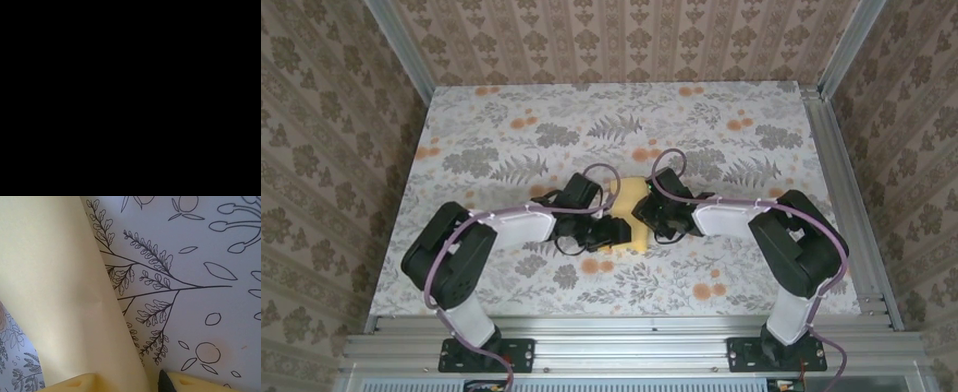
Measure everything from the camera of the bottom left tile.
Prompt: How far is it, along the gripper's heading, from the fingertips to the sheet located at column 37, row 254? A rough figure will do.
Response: 4 cm

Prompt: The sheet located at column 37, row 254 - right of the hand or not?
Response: Nope

